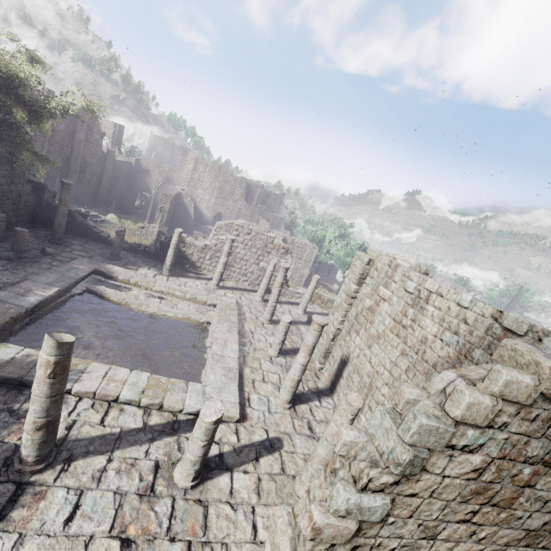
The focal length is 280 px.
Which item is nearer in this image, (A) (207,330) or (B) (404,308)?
(B) (404,308)

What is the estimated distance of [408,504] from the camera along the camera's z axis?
11.9 feet

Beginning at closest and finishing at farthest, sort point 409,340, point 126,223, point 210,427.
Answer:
point 210,427, point 409,340, point 126,223

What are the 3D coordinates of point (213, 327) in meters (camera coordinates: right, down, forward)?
(-3.40, 2.84, 15.02)

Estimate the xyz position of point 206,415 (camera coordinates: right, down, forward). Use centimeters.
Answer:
(-165, 334, 657)

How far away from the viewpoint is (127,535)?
5.68 meters

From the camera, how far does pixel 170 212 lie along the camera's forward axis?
118 feet

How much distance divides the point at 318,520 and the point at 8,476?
6724 mm

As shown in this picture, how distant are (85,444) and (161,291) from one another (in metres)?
10.1

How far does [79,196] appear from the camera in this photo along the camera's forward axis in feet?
131

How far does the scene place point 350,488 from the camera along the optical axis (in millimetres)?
3445

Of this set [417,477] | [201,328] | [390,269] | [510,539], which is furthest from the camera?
[201,328]

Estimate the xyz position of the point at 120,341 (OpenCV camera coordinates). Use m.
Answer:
(-6.46, 2.74, 11.45)

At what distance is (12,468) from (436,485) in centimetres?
824

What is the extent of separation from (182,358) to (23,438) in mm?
6219

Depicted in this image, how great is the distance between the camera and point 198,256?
21.8m

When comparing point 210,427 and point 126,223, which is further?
point 126,223

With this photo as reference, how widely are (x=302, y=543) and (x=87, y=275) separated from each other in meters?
15.6

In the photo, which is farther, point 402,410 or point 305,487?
point 305,487

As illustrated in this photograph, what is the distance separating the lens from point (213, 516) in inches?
259

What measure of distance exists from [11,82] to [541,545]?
23.7 m

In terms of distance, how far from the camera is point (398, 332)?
10.4 meters

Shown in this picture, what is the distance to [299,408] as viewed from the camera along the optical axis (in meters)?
11.4
